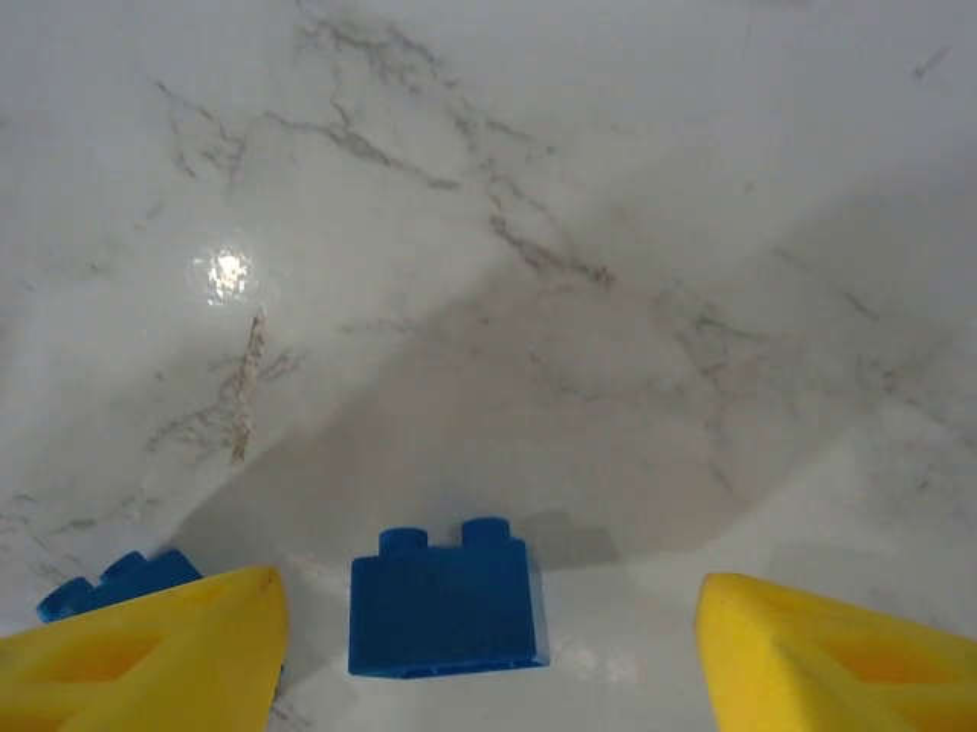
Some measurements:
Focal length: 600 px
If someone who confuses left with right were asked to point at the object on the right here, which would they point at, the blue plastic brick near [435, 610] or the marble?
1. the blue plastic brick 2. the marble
1

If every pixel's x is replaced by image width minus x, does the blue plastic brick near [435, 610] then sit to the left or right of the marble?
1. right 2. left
1

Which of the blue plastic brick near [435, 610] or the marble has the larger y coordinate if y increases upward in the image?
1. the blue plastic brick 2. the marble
2

